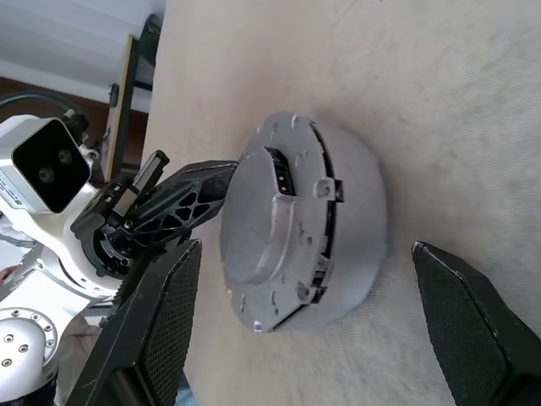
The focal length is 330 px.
[request] How do the surface at (30, 185) and the surface at (534, 84) compare, which is closer to the camera?
[reply] surface at (534, 84)
[request] What depth does the camera see the surface at (279, 178) at? In cm, please.
[reply] 11.4
[request] Next, the distance between the surface at (516, 194) and the surface at (531, 255). In cm, please.
[reply] 1.6
[request] How far does the camera sit from the surface at (531, 255)? In cm, please.
[reply] 8.4
